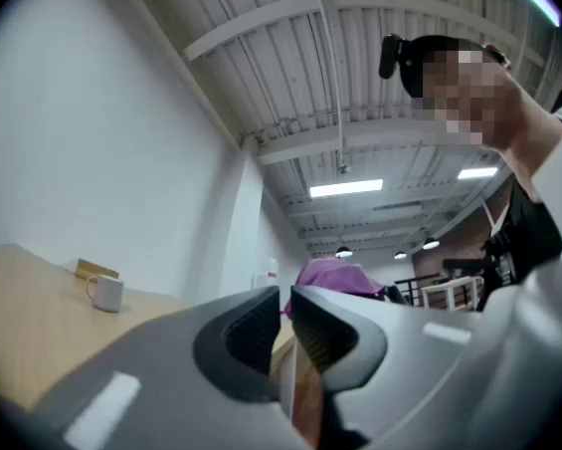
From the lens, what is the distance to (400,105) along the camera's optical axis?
1247mm

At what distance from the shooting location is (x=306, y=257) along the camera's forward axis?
5.51 meters

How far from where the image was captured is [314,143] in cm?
169.8

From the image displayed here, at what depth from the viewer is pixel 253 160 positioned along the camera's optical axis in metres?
1.83

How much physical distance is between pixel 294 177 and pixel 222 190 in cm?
156.3

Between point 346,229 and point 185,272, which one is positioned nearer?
point 185,272

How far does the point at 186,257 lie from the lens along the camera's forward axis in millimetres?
1104

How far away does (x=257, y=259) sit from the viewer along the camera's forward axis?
2.24m

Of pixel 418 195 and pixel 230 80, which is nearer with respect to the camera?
pixel 230 80

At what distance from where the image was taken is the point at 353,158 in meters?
2.19

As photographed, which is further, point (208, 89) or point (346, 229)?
point (346, 229)

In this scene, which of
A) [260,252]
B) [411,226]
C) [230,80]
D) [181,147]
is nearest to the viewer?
[181,147]

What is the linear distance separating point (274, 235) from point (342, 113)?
2327mm

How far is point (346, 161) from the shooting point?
7.451 ft

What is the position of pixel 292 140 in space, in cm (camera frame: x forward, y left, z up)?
(183.3, -16.3, 113.3)

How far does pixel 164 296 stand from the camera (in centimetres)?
81.0

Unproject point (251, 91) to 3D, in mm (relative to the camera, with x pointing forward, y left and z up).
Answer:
(1342, 352, 1552)

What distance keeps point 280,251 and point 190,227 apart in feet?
7.11

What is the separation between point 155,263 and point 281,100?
2.06 meters

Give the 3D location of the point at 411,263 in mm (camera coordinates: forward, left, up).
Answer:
(3887, -4163, -1311)

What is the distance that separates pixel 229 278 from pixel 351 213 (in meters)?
3.27

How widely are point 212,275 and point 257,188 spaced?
1185 mm

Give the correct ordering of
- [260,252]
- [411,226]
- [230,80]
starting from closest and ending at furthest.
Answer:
[230,80]
[260,252]
[411,226]
